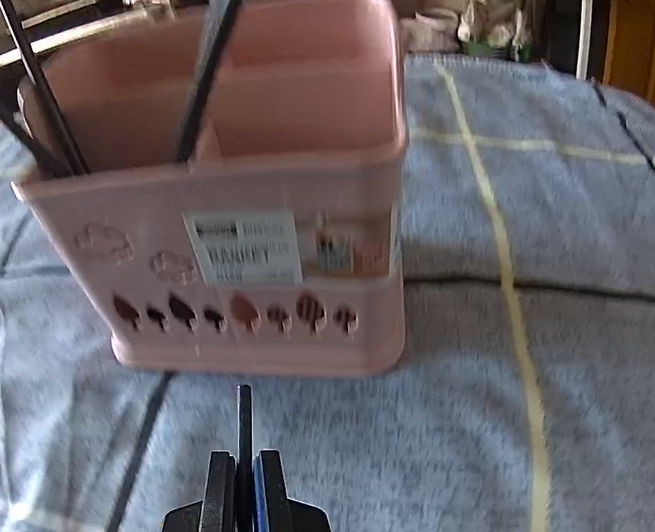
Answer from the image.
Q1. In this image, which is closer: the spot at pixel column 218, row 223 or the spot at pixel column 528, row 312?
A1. The spot at pixel column 218, row 223

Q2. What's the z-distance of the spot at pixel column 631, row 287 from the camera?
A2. Around 23.9 cm

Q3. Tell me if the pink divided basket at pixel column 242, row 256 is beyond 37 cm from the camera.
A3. No

